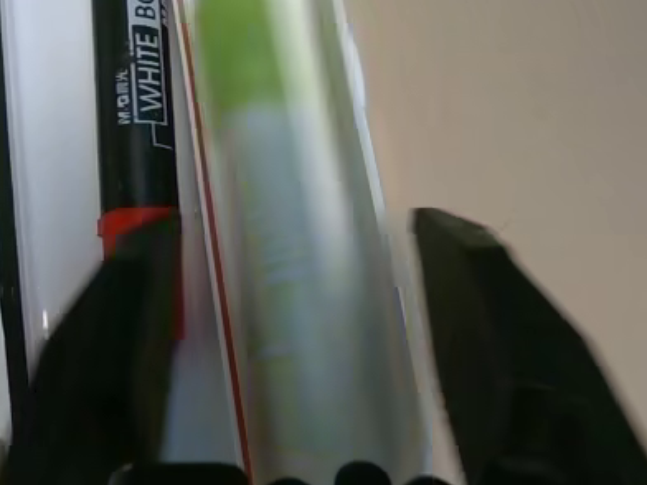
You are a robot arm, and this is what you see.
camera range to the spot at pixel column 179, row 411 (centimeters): 14.0
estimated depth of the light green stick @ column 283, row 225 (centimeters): 14.8
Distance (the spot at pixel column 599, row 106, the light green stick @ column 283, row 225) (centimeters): 7.8
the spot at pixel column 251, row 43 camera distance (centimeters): 15.5
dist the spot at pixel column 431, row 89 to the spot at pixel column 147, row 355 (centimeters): 10.1
